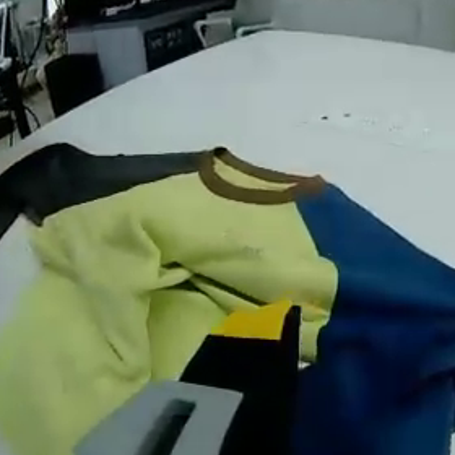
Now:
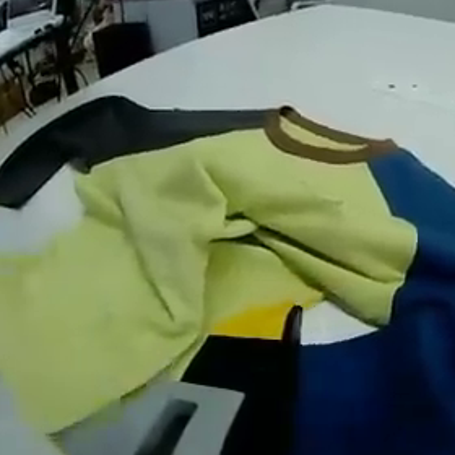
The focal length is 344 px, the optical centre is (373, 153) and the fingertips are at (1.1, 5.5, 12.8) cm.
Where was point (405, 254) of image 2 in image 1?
[328, 293]
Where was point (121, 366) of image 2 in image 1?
[85, 408]
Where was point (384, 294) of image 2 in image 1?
[310, 333]
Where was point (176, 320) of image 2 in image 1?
[128, 365]
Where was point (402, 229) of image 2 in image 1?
[325, 269]
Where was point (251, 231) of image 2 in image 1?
[186, 278]
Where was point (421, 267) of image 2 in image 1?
[344, 305]
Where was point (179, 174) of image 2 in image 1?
[120, 225]
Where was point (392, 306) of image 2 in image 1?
[317, 344]
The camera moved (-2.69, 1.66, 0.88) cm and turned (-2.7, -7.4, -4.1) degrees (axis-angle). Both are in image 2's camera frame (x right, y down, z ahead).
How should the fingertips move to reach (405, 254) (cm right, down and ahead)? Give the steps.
Same point in image 1: (328, 293)
Lens distortion: too large to triangulate
Depth by eye ~ 19.6 cm
Right of the camera ~ 1.9 cm
Down from the camera ~ 5.9 cm
From the fingertips = (right, down, depth) - fingertips = (1.9, 5.9, 19.6) - (1.1, 5.5, 12.8) = (0.8, 0.4, 6.8) cm
If I closed now, would that point be between the fingertips? no
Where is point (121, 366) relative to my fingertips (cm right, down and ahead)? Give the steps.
Same point in image 1: (85, 408)
Lens distortion: too large to triangulate
Depth by eye ~ 11.9 cm
Right of the camera ~ -13.5 cm
Down from the camera ~ 11.4 cm
From the fingertips = (right, down, depth) - fingertips = (-13.5, 11.4, 11.9) - (1.1, 5.5, 12.8) = (-14.6, 5.9, -0.9) cm
If I closed now, would that point be between the fingertips? no
